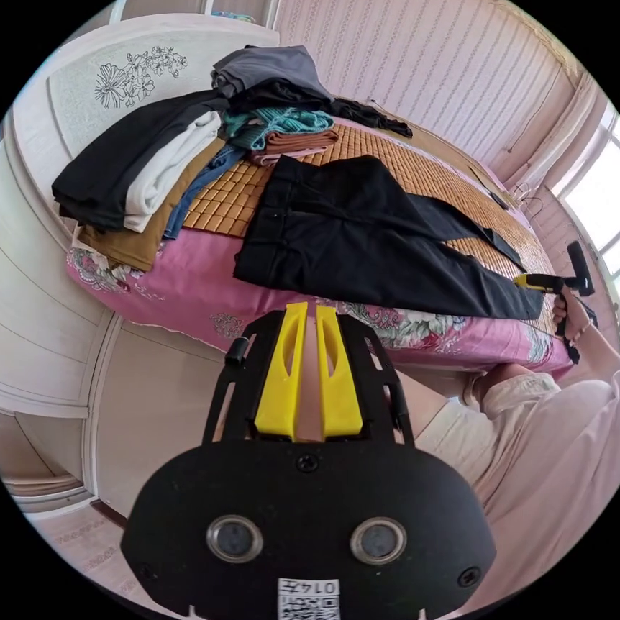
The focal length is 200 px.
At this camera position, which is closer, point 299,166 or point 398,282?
point 398,282

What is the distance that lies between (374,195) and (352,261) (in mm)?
193

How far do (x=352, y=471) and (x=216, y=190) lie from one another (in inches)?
22.29

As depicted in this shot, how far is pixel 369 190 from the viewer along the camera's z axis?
1.356ft

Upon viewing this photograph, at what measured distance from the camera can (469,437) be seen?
0.614 feet

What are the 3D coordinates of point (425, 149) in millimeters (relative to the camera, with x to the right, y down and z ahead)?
(773, -1070, 959)

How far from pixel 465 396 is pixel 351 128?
5.542 feet

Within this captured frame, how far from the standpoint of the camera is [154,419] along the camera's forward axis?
26.41 inches

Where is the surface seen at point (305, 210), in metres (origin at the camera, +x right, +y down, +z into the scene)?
(-0.011, -0.209, 0.395)

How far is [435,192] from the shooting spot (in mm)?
657

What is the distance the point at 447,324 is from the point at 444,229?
1.123ft

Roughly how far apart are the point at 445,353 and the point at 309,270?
15.46 inches

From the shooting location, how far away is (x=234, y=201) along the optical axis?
42.1 cm

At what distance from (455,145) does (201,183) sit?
2684mm

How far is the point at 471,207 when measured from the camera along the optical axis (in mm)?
709

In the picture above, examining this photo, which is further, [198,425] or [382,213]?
[198,425]

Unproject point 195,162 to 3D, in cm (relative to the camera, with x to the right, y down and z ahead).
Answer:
(-25.6, -32.1, 33.2)

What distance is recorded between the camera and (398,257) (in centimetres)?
40.5

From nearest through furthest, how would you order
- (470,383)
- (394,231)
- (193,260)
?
1. (193,260)
2. (394,231)
3. (470,383)

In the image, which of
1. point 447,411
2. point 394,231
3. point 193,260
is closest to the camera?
point 447,411

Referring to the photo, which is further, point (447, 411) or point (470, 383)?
point (470, 383)

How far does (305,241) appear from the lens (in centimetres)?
35.7

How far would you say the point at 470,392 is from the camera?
36.91 inches
